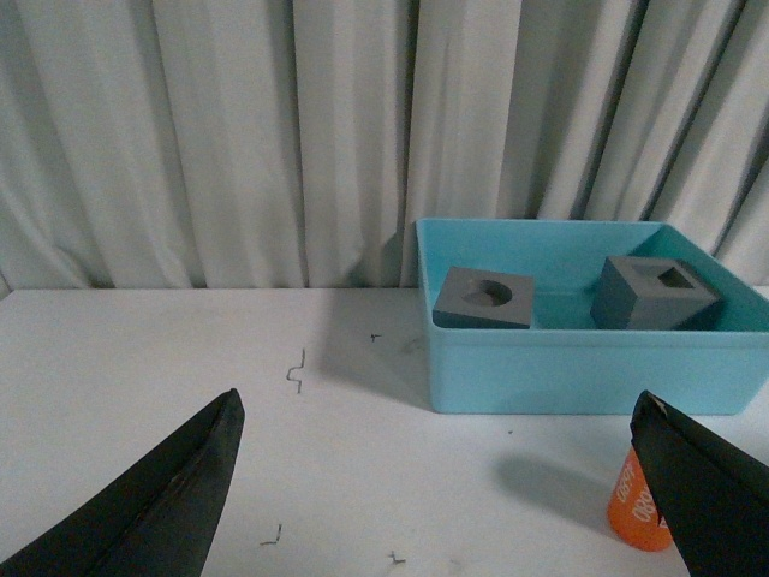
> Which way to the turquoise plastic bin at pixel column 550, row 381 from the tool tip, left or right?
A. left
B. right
B
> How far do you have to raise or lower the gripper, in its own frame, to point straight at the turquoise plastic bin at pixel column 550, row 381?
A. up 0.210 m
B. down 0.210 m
B
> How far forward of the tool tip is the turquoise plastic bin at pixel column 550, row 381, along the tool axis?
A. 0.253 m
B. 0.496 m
A
